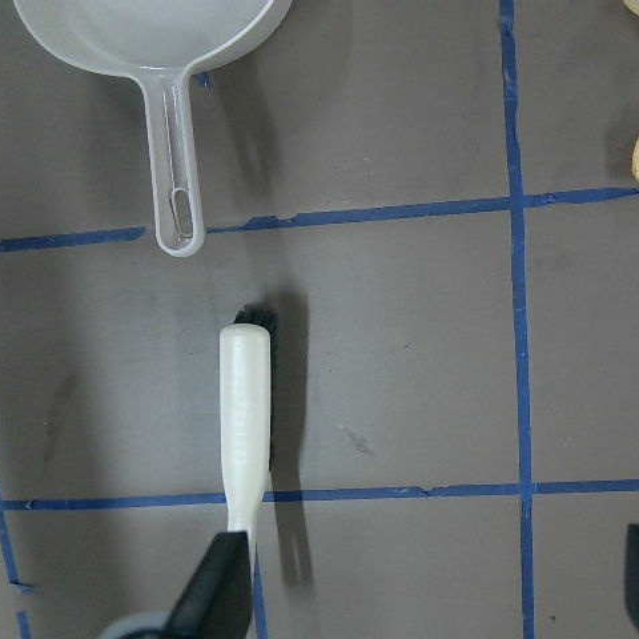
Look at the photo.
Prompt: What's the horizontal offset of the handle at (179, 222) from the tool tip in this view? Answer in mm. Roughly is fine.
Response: 160 mm to the left

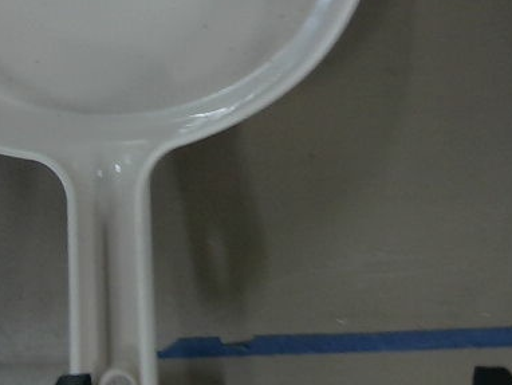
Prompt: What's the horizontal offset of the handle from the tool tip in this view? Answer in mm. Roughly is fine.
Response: 62 mm to the left

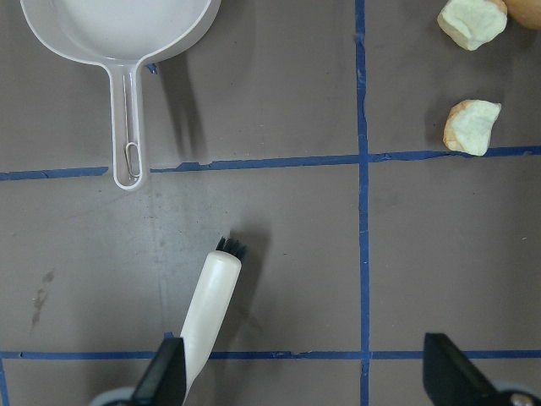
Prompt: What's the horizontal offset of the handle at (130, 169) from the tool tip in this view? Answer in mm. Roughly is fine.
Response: 154 mm to the left

